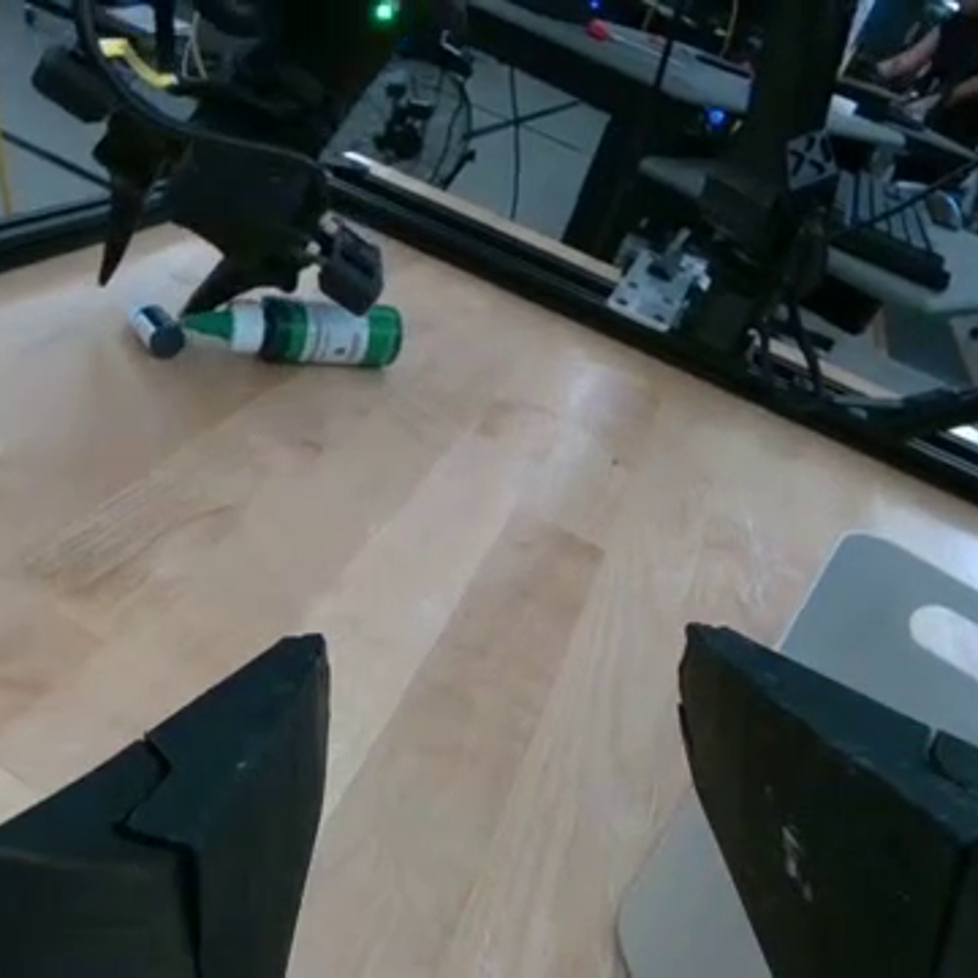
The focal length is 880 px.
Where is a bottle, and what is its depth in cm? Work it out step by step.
Pixel: (292, 330)
Edges: (183, 322), (400, 339)
Span in pixels = sqrt((400 - 183)^2 + (339 - 322)^2) = 218 px
Physical span: about 11.8 cm
Distance = focal length * physical span / span in pixels = 880 * 11.8 / 218 = 47.6 cm
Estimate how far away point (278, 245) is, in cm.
41.6
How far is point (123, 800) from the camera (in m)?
0.064
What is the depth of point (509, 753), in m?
0.305
